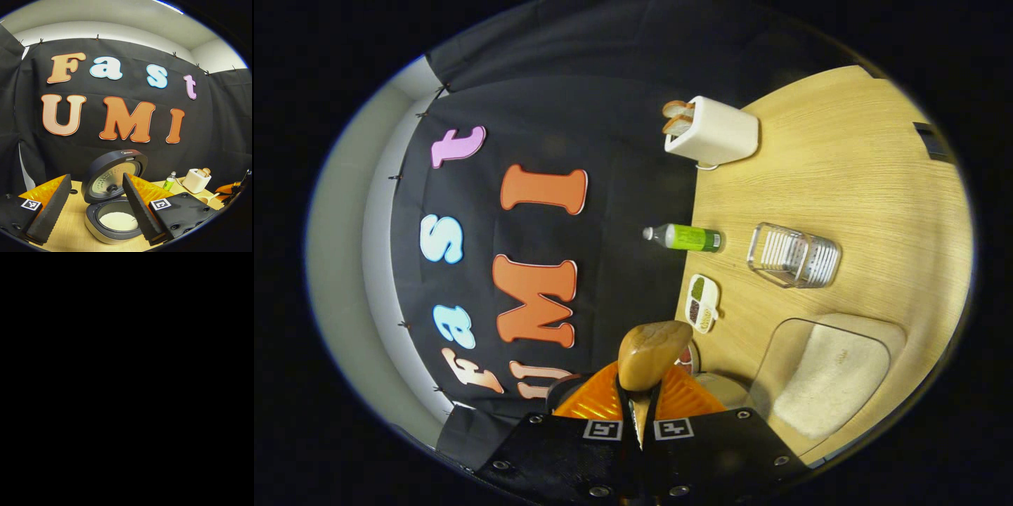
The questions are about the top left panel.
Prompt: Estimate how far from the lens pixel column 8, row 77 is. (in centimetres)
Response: 39.2 cm

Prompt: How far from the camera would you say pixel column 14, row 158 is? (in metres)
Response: 0.507 m

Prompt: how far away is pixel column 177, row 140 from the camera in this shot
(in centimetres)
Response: 86.4 cm

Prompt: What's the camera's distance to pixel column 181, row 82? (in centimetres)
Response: 84.8 cm

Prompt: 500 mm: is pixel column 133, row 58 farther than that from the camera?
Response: yes

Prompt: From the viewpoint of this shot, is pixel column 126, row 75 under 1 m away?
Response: yes

